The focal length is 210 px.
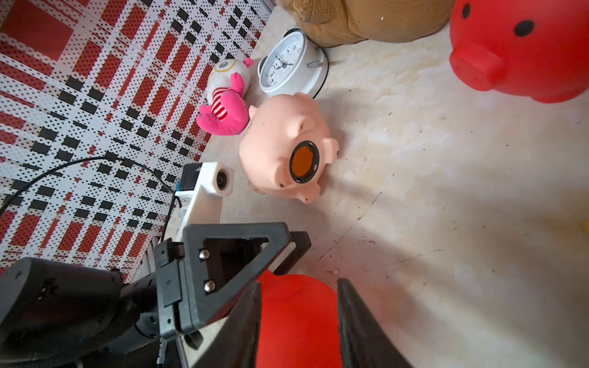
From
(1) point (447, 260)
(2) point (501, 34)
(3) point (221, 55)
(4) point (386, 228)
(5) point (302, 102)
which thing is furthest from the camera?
(3) point (221, 55)

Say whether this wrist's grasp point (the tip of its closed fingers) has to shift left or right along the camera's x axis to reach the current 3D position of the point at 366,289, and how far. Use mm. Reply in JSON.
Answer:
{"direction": "right", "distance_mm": 65}

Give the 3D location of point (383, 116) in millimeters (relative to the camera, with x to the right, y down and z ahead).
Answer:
(102, -69, 240)

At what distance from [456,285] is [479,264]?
0.022 m

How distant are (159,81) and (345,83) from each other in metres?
0.487

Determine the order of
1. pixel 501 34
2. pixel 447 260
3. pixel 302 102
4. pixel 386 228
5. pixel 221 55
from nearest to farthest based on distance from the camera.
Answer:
pixel 501 34 → pixel 447 260 → pixel 386 228 → pixel 302 102 → pixel 221 55

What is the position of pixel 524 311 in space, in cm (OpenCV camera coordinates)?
(14.3, 7.7, 12.9)

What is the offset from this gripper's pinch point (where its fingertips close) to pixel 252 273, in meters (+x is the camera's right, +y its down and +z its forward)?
(-0.032, 0.011, 0.051)

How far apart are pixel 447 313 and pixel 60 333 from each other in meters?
0.270

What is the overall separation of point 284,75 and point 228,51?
39.5 cm

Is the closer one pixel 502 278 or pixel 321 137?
pixel 502 278

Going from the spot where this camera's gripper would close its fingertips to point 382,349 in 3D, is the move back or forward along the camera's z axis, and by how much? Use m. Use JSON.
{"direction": "back", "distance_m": 0.034}

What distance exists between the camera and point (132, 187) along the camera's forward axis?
0.541 m

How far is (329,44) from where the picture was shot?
0.312 metres

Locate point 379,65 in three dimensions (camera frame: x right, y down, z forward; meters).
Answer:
(0.109, -0.140, 0.269)

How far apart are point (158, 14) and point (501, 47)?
65.4 centimetres

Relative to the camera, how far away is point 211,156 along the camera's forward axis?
0.524 meters

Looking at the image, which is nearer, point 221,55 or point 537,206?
point 537,206

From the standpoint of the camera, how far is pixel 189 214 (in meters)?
0.194

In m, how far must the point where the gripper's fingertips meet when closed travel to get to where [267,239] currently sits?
0.070

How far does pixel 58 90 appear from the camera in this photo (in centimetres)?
42.3

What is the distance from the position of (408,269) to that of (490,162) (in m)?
0.104

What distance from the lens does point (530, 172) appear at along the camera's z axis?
14.8cm

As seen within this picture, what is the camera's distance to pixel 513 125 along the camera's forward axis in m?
0.163

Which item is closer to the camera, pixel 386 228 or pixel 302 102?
pixel 386 228

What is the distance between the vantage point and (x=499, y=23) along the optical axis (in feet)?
0.394

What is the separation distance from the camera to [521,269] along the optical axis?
0.135 metres
